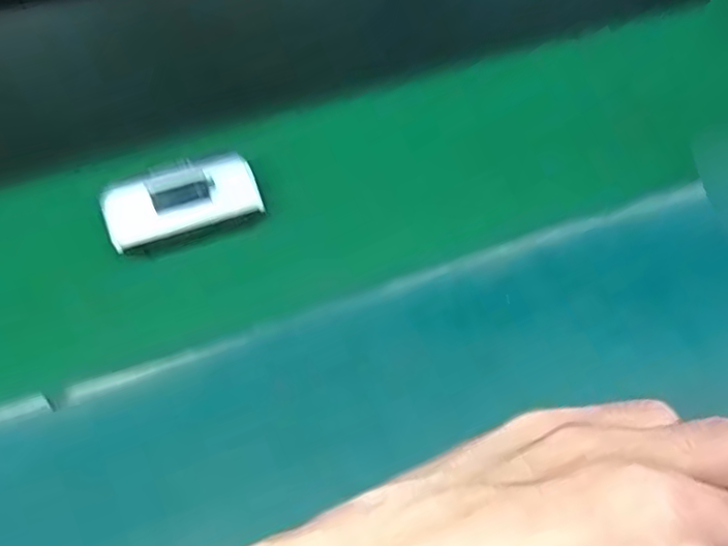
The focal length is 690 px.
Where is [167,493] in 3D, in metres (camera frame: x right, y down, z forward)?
(-0.082, 0.092, 0.287)

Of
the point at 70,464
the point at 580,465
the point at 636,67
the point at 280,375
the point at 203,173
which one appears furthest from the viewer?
the point at 636,67

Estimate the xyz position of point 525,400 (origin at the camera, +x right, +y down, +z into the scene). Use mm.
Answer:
(76, 60, 325)

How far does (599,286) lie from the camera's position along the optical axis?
0.338 meters

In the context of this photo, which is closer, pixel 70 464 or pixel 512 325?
pixel 70 464

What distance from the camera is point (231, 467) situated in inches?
11.73

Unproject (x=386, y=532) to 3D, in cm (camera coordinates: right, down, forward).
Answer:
(0.6, 6.8, 18.2)

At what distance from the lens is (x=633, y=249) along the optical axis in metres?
0.346

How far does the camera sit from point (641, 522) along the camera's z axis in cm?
16.9

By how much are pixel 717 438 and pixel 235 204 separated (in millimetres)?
240

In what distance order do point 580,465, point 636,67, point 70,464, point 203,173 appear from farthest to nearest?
point 636,67, point 203,173, point 70,464, point 580,465

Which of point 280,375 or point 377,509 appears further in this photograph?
point 280,375

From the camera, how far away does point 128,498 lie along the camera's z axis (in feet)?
0.929

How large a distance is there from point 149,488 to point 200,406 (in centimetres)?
3.9

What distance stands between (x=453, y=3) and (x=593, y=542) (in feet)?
2.267

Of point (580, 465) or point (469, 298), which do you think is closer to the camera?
point (580, 465)

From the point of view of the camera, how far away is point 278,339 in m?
0.320

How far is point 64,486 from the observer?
0.281 m

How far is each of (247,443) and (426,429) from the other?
0.269 feet

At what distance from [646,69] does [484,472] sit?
33.0 cm

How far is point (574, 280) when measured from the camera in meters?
0.338

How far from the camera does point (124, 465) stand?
0.288m

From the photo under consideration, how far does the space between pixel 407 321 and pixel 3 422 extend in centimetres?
18.3
